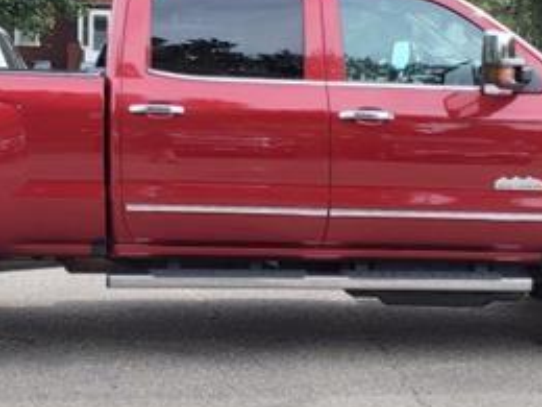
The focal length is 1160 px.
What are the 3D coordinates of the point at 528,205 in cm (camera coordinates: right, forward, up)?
(134, 614, -1)

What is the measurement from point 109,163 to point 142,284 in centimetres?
66

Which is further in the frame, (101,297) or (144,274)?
(101,297)

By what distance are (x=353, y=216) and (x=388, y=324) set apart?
1328mm

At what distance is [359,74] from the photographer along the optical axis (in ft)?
20.1

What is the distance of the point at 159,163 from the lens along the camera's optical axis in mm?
5941

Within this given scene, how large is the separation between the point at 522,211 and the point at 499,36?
3.06ft

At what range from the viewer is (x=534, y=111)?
20.1 ft

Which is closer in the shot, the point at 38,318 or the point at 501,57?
the point at 501,57

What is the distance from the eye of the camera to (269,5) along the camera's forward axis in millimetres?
6178

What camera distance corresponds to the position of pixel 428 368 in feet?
20.2

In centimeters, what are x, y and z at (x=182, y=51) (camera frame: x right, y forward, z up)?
(-47, 609, 80)

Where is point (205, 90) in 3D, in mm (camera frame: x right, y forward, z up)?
(-340, 5976, 581)

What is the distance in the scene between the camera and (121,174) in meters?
5.93

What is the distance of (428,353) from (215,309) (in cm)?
165

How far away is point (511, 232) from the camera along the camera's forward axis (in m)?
6.18

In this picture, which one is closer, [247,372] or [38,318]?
[247,372]

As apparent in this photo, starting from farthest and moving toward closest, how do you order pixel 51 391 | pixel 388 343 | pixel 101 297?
1. pixel 101 297
2. pixel 388 343
3. pixel 51 391

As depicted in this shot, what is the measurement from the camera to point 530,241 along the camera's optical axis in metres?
6.22

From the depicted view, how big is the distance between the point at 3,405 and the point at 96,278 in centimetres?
361

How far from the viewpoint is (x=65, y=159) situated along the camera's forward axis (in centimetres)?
588

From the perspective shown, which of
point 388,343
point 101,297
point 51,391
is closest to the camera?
point 51,391

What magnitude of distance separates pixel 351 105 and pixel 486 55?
0.72 m
